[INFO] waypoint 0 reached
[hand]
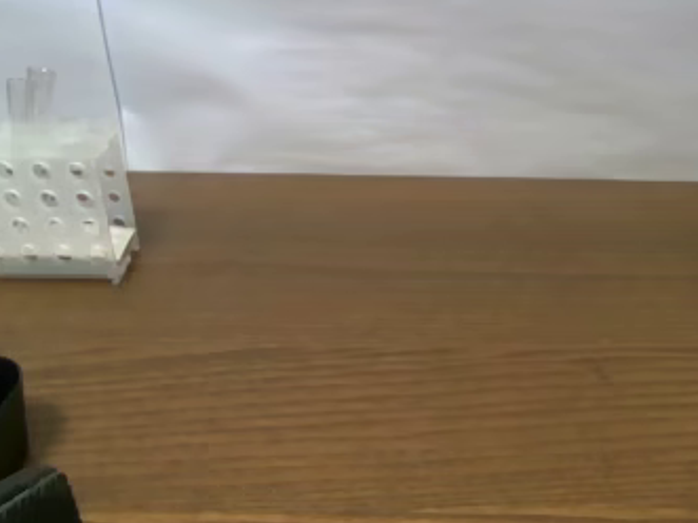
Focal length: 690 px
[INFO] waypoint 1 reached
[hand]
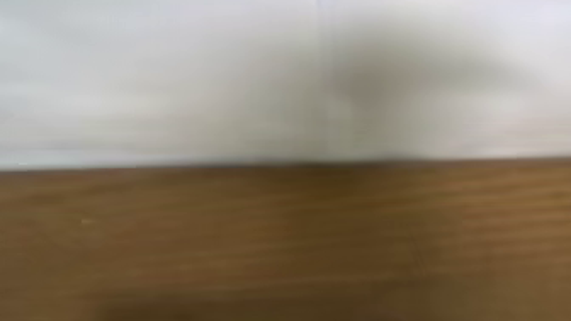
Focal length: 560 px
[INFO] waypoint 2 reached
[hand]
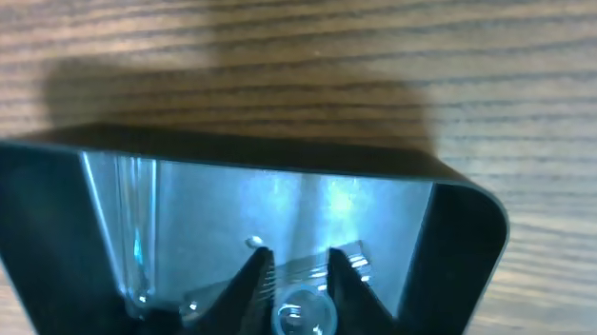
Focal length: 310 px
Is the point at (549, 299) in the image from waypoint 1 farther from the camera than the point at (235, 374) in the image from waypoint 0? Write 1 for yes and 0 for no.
0
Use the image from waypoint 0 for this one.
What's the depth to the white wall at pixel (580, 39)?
56.7 centimetres.
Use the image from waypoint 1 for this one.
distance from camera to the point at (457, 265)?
30.4 centimetres.
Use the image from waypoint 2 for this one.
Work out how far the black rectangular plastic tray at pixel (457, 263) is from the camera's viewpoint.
12.2 centimetres.
